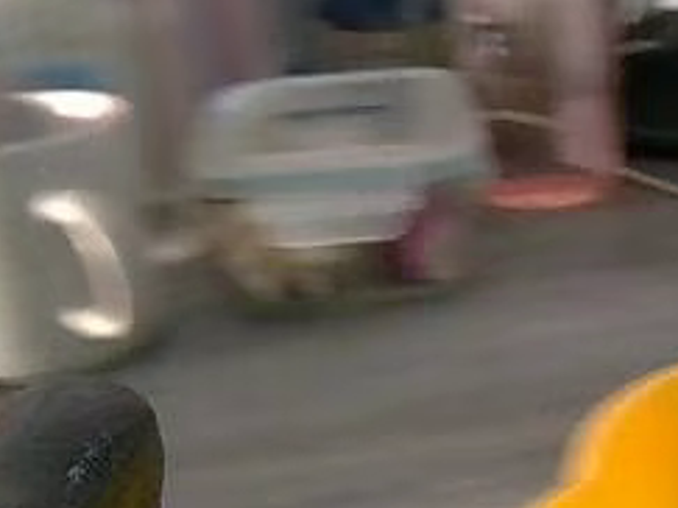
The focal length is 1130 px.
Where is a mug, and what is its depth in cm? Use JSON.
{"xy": [20, 193], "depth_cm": 35.4}
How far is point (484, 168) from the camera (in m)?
0.407
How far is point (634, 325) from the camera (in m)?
0.400
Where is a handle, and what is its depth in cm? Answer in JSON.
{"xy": [107, 319], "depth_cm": 38.0}
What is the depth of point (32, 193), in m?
0.355
